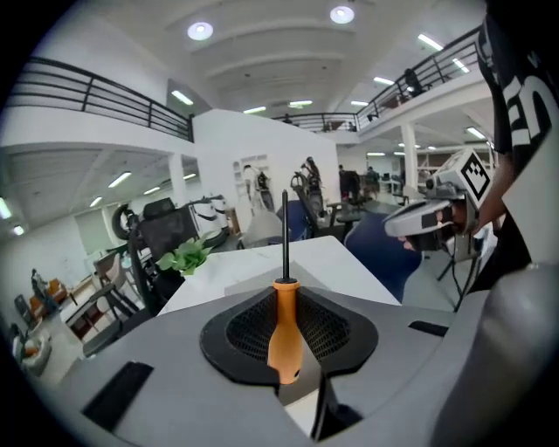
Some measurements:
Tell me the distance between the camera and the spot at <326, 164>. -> Roughly 11 feet.
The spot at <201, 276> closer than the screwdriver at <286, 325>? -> No.
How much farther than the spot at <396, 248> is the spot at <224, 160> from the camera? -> Roughly 8 feet.
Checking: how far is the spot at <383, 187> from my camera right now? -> Roughly 15 feet.
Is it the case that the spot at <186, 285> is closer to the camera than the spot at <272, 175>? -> Yes.
